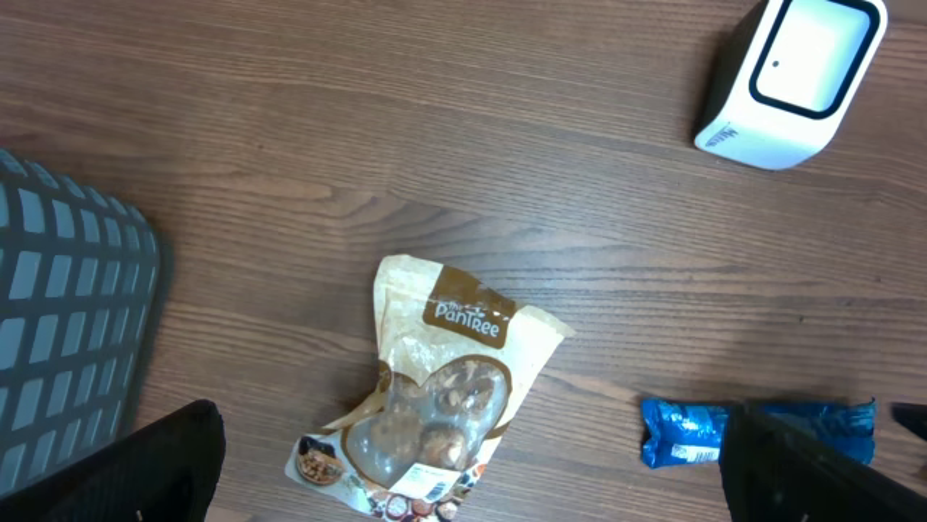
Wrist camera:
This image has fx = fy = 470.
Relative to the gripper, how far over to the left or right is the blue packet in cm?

right by 18.2

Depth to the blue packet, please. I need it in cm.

38.5

